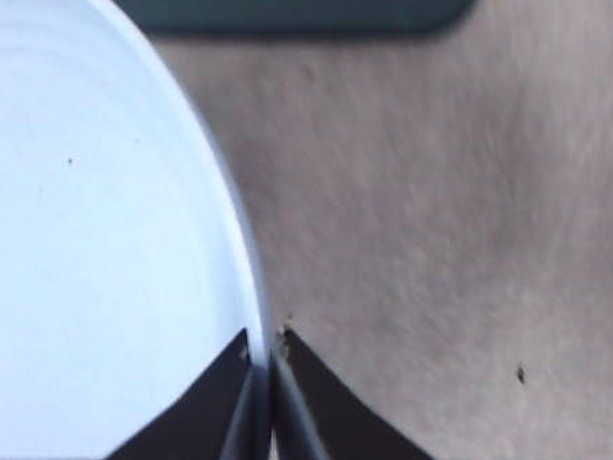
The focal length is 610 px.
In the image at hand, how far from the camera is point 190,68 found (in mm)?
334

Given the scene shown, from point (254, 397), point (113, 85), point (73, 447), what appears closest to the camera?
point (254, 397)

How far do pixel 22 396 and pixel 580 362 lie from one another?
7.99 inches

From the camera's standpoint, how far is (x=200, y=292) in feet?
0.50

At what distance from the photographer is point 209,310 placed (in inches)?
5.97

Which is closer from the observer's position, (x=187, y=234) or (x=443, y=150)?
(x=187, y=234)

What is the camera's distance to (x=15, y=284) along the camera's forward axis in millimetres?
182

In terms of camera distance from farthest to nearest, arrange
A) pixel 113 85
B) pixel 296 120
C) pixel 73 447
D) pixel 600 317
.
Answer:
pixel 296 120
pixel 600 317
pixel 73 447
pixel 113 85

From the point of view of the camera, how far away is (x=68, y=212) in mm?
169

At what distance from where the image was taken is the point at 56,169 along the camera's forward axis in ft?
0.55

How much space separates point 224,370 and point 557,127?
0.21 meters

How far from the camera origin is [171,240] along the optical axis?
6.11 inches

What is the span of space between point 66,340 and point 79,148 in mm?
57

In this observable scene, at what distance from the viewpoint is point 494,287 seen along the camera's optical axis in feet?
0.86

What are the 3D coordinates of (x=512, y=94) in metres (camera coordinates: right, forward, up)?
(0.090, 0.279, 0.060)

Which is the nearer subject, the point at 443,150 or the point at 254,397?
the point at 254,397

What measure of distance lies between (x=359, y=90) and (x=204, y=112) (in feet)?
0.28

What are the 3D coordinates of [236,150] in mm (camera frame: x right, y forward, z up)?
(-36, 316, 41)

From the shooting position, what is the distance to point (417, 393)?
0.864 ft

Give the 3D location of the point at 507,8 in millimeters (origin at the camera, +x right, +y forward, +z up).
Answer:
(91, 287, 101)

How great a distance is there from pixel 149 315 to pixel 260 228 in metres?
0.14

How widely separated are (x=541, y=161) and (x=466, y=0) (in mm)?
83
